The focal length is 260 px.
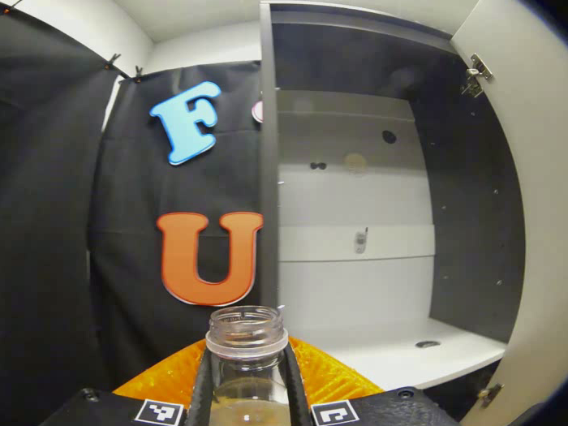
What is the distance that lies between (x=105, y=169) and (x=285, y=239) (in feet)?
2.285

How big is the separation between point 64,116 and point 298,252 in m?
0.853

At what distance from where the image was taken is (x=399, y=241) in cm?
49.8

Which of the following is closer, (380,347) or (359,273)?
(380,347)

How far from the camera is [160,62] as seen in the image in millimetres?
1547

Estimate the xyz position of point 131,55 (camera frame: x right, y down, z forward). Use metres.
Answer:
(-1.096, -1.388, 1.368)

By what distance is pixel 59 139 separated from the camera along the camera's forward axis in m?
0.548

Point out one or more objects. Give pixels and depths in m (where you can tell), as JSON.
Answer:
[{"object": "open cabinet", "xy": [388, 350], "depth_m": 0.342}, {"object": "bottle", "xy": [247, 399]}]

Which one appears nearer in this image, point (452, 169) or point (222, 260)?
point (452, 169)

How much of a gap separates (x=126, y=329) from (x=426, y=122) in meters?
1.064

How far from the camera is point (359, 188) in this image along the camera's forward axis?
0.522 m

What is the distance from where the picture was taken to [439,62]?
36.3cm

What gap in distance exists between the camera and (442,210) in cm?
48.1

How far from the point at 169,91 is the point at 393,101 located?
808 mm

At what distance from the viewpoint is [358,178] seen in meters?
0.526

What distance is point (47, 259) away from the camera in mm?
490

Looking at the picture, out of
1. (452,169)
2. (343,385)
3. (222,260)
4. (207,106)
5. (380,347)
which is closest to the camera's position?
(343,385)

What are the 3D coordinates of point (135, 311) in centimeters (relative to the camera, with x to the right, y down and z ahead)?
(-44.4, 33.8, 63.8)
